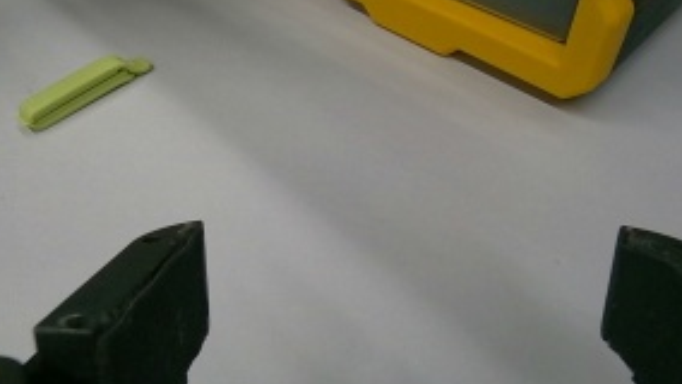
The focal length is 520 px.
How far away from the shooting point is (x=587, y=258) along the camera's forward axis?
0.610 feet

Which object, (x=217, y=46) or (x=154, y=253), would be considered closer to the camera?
(x=154, y=253)

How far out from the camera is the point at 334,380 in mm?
163

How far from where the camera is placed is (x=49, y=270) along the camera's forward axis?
0.200 m

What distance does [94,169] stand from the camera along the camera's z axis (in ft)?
0.769

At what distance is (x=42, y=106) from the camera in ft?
0.816

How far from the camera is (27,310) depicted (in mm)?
189

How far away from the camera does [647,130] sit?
0.227m

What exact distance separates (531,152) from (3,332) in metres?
0.215

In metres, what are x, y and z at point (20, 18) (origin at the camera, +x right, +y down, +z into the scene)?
(-0.196, -0.106, 0.326)

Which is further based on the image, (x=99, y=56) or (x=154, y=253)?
(x=99, y=56)

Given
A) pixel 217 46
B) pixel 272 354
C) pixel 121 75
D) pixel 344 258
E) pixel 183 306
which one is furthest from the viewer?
pixel 217 46

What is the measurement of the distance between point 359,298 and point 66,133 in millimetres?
167

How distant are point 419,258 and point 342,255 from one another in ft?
0.093

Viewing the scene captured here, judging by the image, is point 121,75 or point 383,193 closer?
point 383,193

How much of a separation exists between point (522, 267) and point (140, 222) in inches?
5.88

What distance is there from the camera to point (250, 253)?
0.198 meters

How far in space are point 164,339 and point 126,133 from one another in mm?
193

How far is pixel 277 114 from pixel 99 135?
84 mm

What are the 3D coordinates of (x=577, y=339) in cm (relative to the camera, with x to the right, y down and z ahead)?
(7.7, 4.8, 16.6)

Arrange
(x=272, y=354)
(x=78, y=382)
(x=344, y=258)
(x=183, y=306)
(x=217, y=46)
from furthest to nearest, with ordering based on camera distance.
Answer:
(x=217, y=46) > (x=344, y=258) > (x=272, y=354) > (x=183, y=306) > (x=78, y=382)

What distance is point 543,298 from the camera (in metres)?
0.177

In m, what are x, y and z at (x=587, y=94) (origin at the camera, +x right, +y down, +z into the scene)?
(0.116, -0.046, 0.245)
